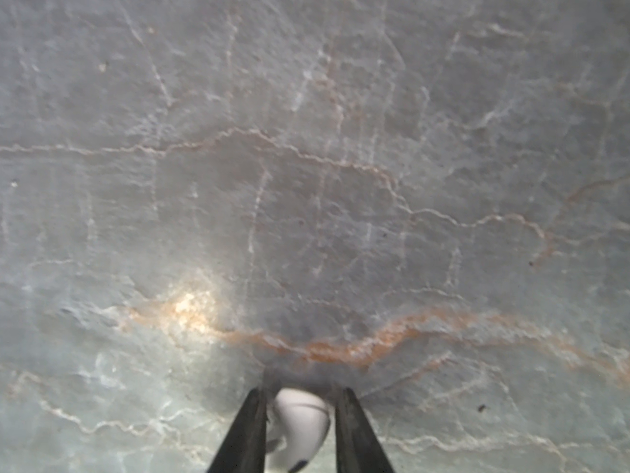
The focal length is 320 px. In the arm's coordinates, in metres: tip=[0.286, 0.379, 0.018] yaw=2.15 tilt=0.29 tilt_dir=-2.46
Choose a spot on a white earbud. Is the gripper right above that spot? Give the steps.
White earbud: at (300, 427)
Where the gripper would land: (296, 399)
Offset right in the image ≈ 0.001 m
Offset up in the image ≈ -0.007 m
Image right, in the arm's axes = (cos(yaw), sin(yaw)) = (cos(2.15), sin(2.15)) = (-0.547, 0.837)
Image up, in the arm's axes = (-sin(yaw), cos(yaw)) = (-0.837, -0.547)
Move = offset right × image right + offset up × image up = 0.001 × (-0.547, 0.837) + (-0.007) × (-0.837, -0.547) = (0.005, 0.005) m
Target = tip + move = (0.286, 0.379) + (0.005, 0.005) = (0.291, 0.384) m
Distance to move = √(0.005² + 0.005²) = 0.007 m
Lined up (within 0.02 m)? 0.007 < 0.02, so yes
